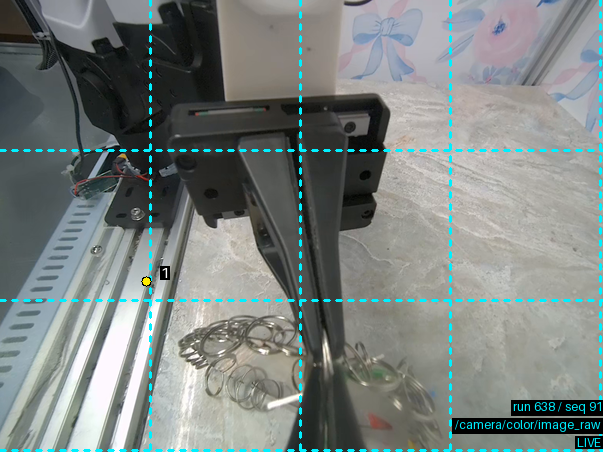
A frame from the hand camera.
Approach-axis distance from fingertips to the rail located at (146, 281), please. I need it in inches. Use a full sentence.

The fingertips would come level with the rail located at (146, 281) after a forward move of 6.1 inches.

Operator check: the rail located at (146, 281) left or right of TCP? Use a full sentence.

Relative to my fingers, the rail located at (146, 281) is on my left.

